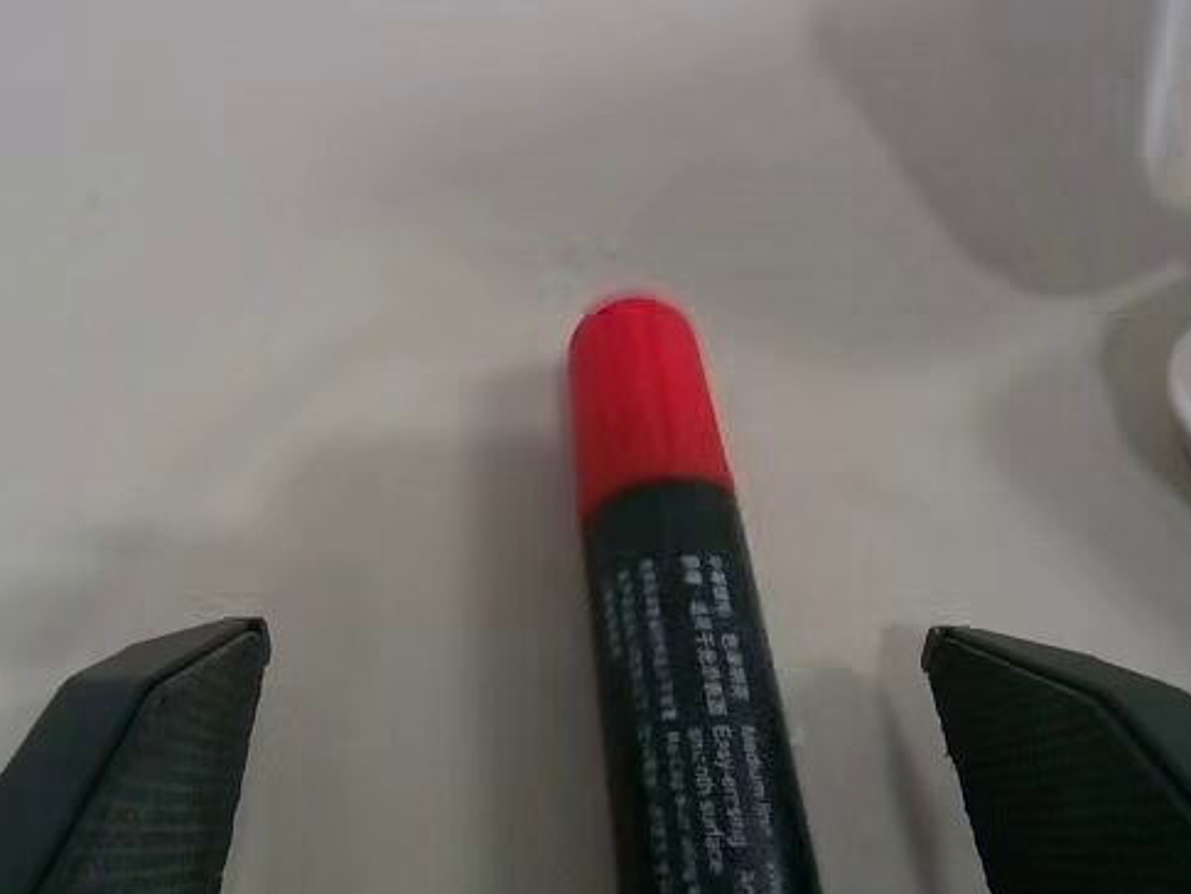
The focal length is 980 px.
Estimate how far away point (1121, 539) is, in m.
0.120
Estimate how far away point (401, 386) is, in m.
0.137
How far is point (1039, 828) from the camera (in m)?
0.079
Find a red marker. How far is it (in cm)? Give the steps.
Pixel: (678, 698)
Edge pixels: (605, 759), (787, 731)
Size in pixels = sqrt((787 - 605)^2 + (759 - 731)^2) = 184 px
Physical size ≈ 1.8 cm
Depth = focal length * physical size / size in pixels = 980 * 1.8 / 184 = 9.6 cm
